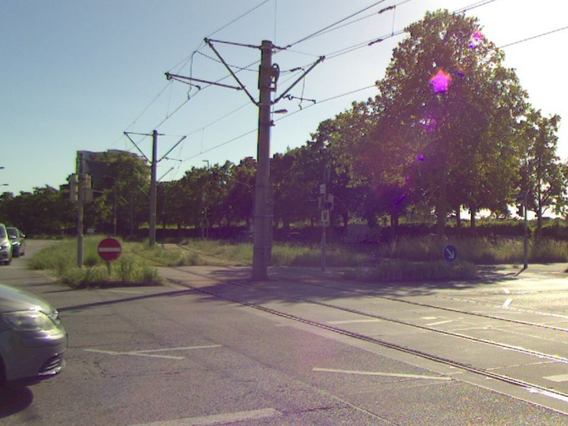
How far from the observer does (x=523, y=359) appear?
7.26 m

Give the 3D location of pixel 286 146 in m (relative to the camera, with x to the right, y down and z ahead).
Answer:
(0.43, -6.76, 69.18)

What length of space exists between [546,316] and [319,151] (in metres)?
54.5

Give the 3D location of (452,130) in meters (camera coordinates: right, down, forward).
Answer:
(8.35, -3.95, 31.42)

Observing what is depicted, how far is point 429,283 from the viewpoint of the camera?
17524mm

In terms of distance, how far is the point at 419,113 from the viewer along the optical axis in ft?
108

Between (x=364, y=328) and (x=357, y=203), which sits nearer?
(x=364, y=328)

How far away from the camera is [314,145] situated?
2409 inches

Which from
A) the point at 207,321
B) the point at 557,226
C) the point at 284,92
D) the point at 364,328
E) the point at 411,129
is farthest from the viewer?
the point at 557,226

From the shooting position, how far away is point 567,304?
12.9 metres

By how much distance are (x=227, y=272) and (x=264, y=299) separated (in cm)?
744

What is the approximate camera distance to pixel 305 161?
61.7 m

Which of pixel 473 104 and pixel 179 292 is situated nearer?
pixel 179 292

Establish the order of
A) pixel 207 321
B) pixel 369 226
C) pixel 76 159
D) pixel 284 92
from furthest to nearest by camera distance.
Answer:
pixel 369 226, pixel 76 159, pixel 284 92, pixel 207 321

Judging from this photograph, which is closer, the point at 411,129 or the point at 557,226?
the point at 411,129

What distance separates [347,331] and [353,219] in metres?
59.3

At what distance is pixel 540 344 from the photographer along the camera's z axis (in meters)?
8.33

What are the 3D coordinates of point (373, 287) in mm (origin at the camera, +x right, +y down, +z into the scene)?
(2273, 1793, 16103)

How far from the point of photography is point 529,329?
9.49 meters

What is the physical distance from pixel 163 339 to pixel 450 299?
6960 mm

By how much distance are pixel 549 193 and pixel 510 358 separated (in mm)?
49706

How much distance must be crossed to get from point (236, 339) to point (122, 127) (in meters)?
33.6

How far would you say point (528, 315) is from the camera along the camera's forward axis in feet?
36.7
